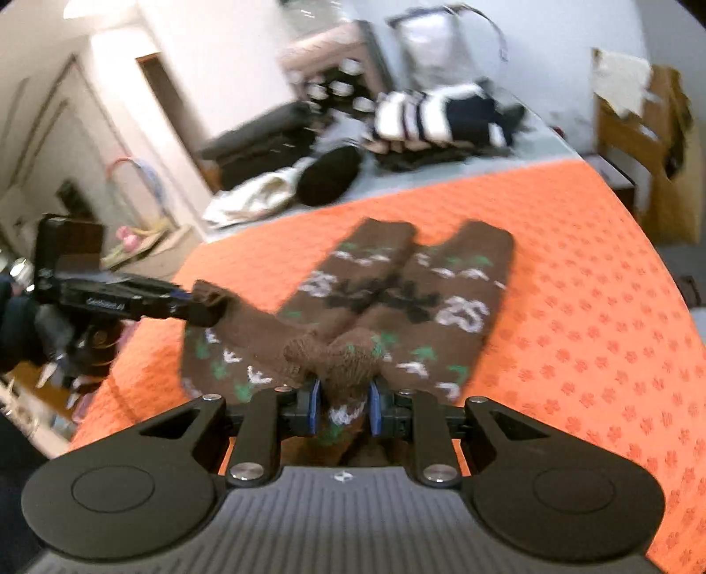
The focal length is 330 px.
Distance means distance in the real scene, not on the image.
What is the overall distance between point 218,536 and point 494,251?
1.001 ft

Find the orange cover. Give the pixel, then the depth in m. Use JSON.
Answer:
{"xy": [596, 309], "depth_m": 0.223}

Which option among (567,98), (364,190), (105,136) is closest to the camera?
(364,190)

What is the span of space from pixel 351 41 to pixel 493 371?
907mm

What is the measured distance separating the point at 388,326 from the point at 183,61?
4.841ft

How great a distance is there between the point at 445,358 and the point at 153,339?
0.479m

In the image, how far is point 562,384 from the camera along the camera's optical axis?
19.8cm

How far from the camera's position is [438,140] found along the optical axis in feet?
1.584

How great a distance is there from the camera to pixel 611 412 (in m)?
0.163

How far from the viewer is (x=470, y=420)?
0.270 feet

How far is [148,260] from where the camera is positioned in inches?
111.29

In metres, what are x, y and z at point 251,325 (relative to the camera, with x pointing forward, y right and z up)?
(0.258, -0.076, -0.022)

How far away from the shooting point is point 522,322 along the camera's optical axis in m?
0.252

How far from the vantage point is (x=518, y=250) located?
1.028 feet

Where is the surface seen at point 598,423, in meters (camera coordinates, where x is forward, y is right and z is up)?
(0.164, 0.175, -0.087)

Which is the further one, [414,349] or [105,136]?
[105,136]

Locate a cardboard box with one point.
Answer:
(653, 133)

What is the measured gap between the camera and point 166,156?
7.954 ft

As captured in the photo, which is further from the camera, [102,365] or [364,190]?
[364,190]
